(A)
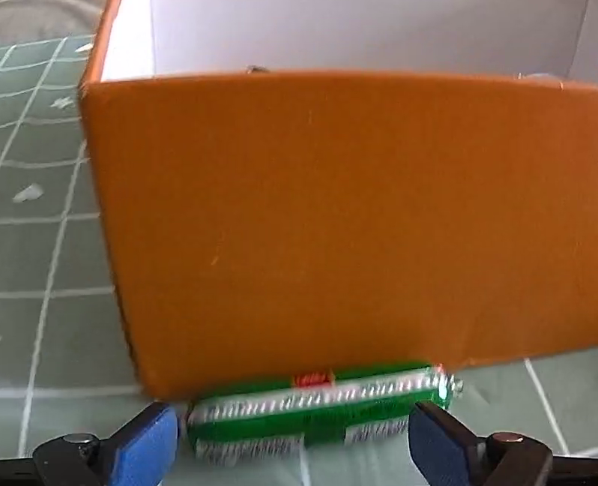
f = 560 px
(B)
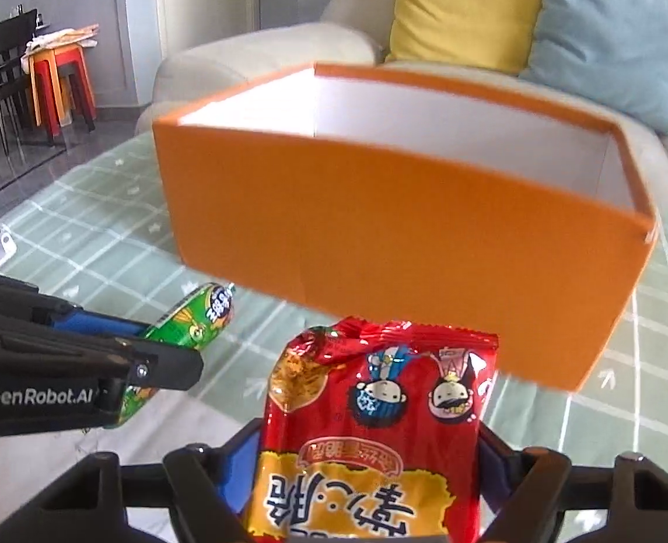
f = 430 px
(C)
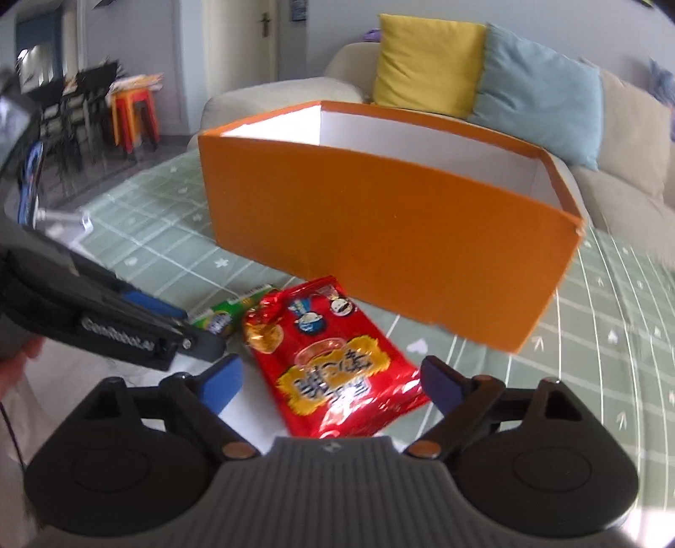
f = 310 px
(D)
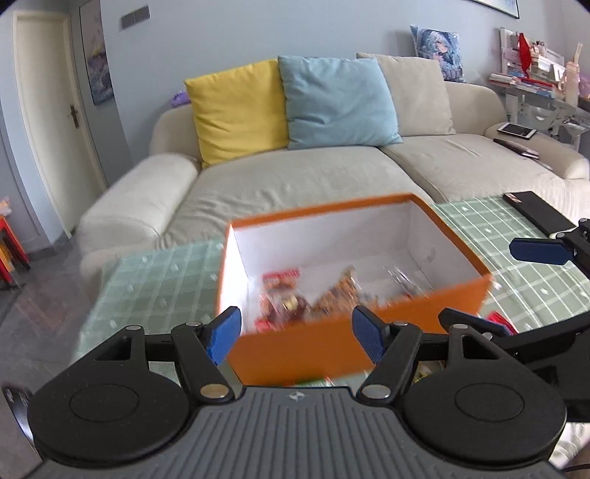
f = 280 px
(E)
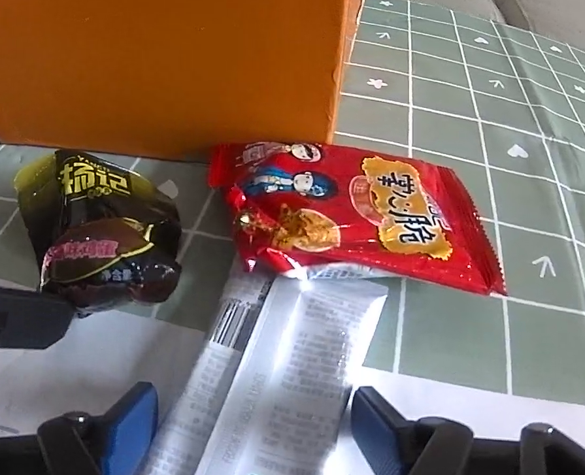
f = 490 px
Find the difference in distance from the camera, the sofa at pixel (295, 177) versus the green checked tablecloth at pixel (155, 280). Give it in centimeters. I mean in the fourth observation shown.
Estimated 29.2 centimeters.
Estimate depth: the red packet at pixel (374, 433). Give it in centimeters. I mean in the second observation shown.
Estimated at 11.5 centimeters.
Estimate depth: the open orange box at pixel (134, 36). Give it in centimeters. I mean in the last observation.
It's roughly 19.9 centimeters from the lens.
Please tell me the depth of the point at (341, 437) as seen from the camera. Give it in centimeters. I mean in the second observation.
Roughly 11.6 centimeters from the viewpoint.
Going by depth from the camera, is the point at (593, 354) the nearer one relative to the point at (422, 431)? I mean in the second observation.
no
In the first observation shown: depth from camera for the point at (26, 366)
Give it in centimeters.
18.7 centimeters.
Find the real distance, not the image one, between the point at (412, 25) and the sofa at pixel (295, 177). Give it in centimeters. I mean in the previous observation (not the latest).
They're about 117.9 centimeters apart.
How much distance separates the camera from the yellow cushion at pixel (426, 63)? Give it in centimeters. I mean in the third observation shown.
That's 84.9 centimeters.
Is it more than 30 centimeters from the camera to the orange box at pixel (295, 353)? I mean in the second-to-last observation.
no
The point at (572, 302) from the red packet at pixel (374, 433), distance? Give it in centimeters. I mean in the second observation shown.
I get 13.2 centimeters.
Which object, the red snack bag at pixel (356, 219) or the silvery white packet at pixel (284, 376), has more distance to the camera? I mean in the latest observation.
The red snack bag is further.
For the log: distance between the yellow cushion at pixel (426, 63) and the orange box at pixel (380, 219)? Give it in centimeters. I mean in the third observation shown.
approx 100.7 centimeters
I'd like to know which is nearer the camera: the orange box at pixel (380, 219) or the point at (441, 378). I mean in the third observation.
The point at (441, 378) is nearer the lens.
